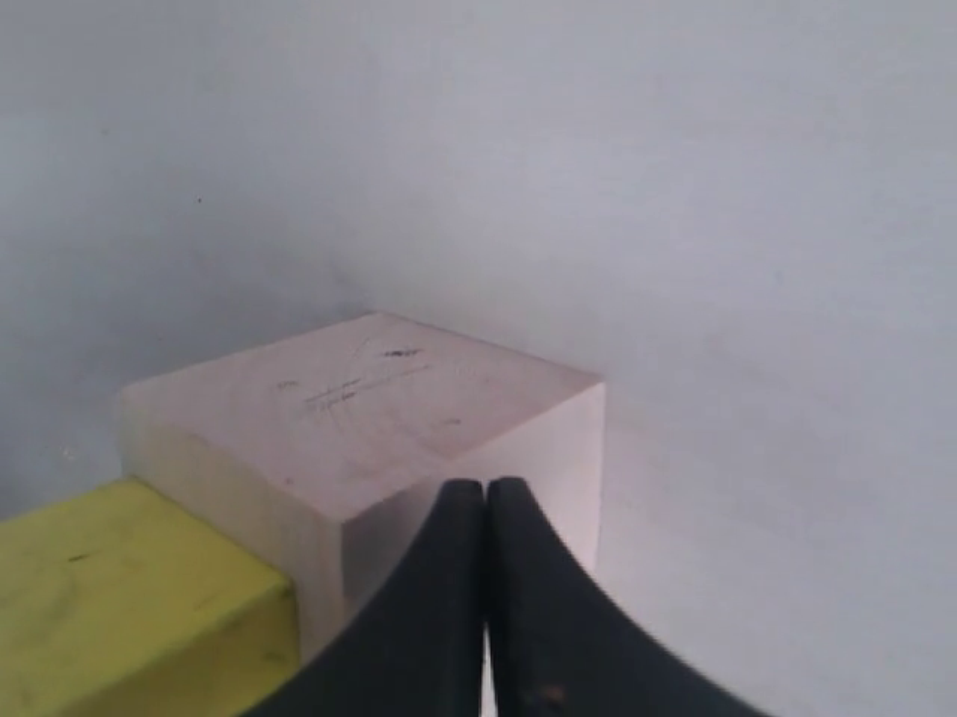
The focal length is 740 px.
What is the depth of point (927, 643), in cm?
13.7
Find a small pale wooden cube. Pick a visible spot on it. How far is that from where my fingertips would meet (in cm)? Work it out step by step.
Where the fingertips would meet: at (485, 536), depth ≈ 12.0 cm
Small pale wooden cube: at (314, 444), depth ≈ 13.9 cm
Ahead = object depth - fingertip depth = 13.9 - 12.0 = 1.9 cm
Right of the fingertips ≈ -3.2 cm
Down from the fingertips ≈ -1.2 cm
Distance = √(ahead² + right² + down²) = √(1.9² + (-3.2)² + (-1.2)²) = 3.9 cm
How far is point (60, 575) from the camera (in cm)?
13.0
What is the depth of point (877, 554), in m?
0.140
